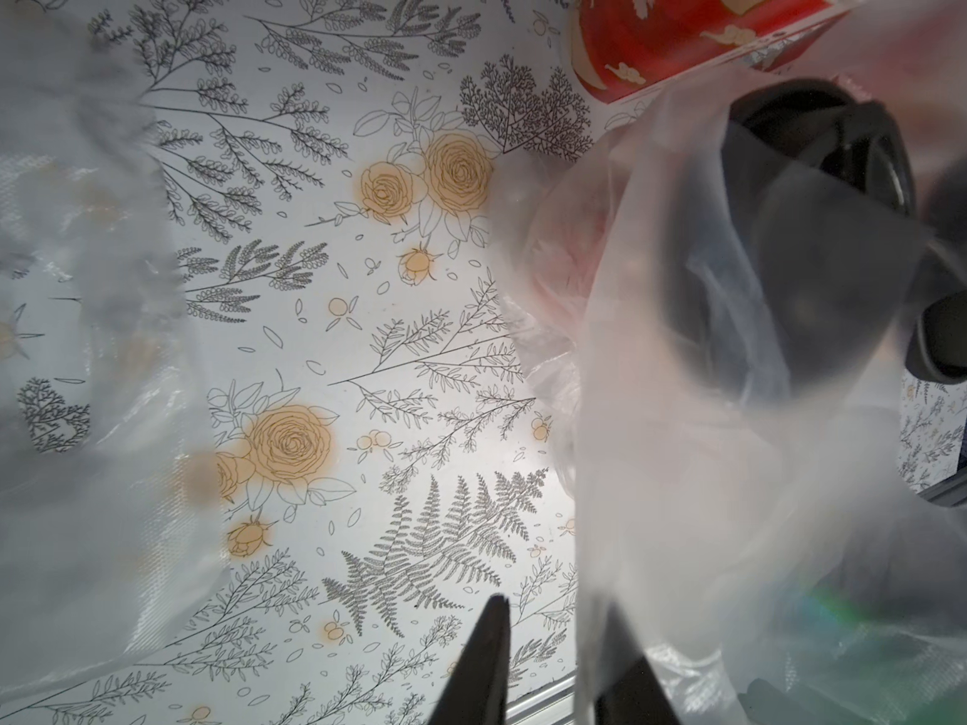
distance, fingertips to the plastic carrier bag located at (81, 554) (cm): 26
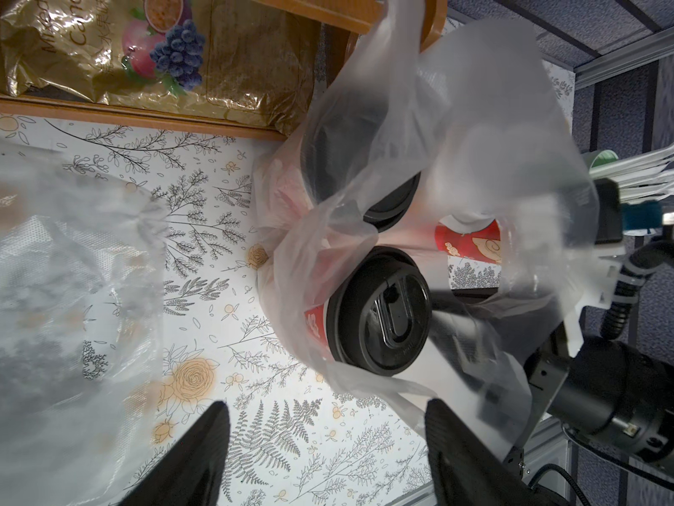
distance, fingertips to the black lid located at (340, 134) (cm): 13
